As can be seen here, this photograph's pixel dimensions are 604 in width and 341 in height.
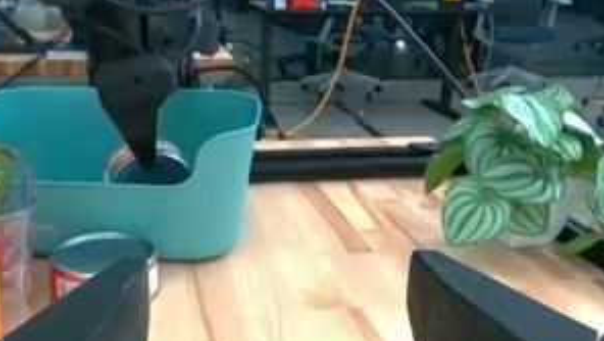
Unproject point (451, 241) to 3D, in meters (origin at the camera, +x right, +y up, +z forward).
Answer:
(0.123, -0.060, 0.573)

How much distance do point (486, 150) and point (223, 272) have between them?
25.3cm

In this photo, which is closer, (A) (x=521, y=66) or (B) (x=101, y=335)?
(B) (x=101, y=335)

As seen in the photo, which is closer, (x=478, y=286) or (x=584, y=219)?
(x=478, y=286)

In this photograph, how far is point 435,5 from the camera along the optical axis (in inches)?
170.26

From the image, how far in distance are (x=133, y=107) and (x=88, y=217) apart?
10.4cm

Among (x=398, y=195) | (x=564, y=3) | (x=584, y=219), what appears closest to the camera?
(x=584, y=219)

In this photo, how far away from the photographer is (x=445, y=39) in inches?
176.30

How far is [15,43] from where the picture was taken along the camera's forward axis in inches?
68.51

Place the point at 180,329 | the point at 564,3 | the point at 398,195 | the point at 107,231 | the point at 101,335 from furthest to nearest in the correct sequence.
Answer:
1. the point at 564,3
2. the point at 398,195
3. the point at 107,231
4. the point at 180,329
5. the point at 101,335

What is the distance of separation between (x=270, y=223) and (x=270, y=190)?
101mm

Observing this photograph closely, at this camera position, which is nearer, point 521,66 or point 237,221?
point 237,221

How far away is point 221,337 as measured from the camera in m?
0.460

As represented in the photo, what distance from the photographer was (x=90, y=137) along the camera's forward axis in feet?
2.277

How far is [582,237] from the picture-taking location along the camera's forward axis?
0.601m

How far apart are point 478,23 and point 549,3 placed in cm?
60.2

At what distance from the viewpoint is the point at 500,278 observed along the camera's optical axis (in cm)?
57.3

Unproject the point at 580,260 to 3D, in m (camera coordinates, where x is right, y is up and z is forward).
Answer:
(0.245, -0.080, 0.619)

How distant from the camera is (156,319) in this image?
1.567 feet

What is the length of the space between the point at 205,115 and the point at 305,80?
409.4 centimetres

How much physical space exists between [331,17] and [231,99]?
12.087 ft

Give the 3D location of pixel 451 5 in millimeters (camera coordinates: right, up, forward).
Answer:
(932, 1044, 4346)

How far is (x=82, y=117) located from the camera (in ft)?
2.259
